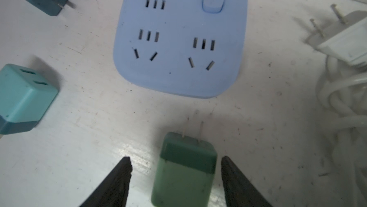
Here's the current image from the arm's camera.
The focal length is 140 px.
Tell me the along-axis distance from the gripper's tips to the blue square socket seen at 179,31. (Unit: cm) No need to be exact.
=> 5 cm
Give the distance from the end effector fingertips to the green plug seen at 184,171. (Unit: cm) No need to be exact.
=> 1 cm
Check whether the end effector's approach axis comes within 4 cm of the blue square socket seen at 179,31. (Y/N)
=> N
